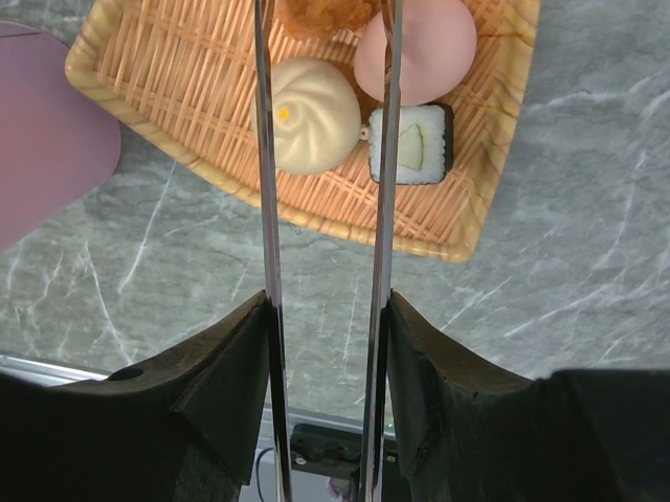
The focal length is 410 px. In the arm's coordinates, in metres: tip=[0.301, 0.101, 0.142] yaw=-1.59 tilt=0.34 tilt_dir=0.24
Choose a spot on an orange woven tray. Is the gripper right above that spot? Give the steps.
Orange woven tray: pixel (169, 65)
Going straight down, the gripper lands at: (353, 180)
Gap right in the picture: about -0.094 m
Gap up in the picture: about 0.066 m
Picture right, in the arm's axes = (cos(yaw), sin(yaw)) = (cos(-1.59), sin(-1.59)) = (-0.019, -1.000)
Picture up, in the arm's axes = (-sin(yaw), cos(yaw)) = (1.000, -0.019)
Move = gap right * picture right + gap up * picture up = -0.094 * (-0.019, -1.000) + 0.066 * (1.000, -0.019) = (0.068, 0.093) m
Goal = tip + move = (0.301, 0.101) + (0.068, 0.093) = (0.369, 0.194) m
Length of the move = sqrt(0.068^2 + 0.093^2) = 0.115 m
Lined up (within 0.02 m)? 0.115 >= 0.02, so no
